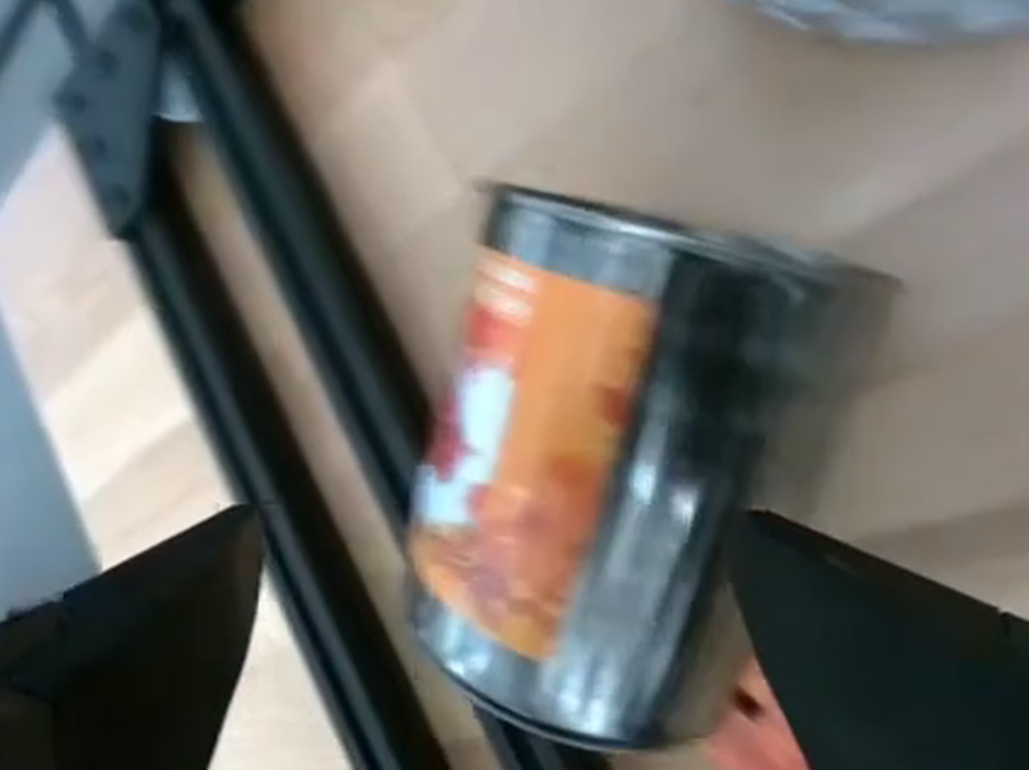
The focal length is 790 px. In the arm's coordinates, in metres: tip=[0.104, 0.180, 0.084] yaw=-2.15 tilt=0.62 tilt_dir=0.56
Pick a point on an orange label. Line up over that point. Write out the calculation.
Orange label: at (601, 469)
Where the gripper would land: (568, 506)
Error right in the picture ≈ 0.005 m
Error up in the picture ≈ 0.007 m
Picture right, in the arm's axes = (cos(yaw), sin(yaw)) = (cos(-2.15), sin(-2.15)) = (-0.547, -0.837)
Picture up, in the arm's axes = (-sin(yaw), cos(yaw)) = (0.837, -0.547)
Move = error right × picture right + error up × picture up = 0.005 × (-0.547, -0.837) + 0.007 × (0.837, -0.547) = (0.003, -0.008) m
New position = tip + move = (0.104, 0.180) + (0.003, -0.008) = (0.107, 0.172) m
Length of the move = √(0.003² + (-0.008)²) = 0.009 m
Already lined up (within 0.02 m)? 0.009 < 0.02, so yes
